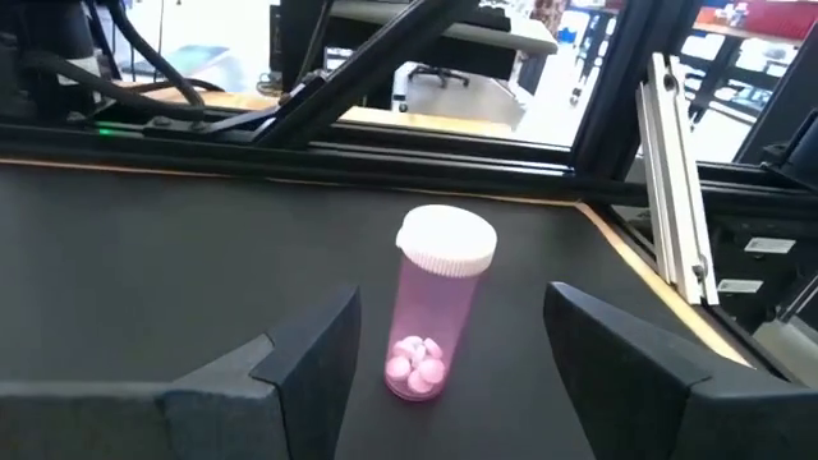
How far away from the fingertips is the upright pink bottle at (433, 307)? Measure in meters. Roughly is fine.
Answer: ~0.01 meters.
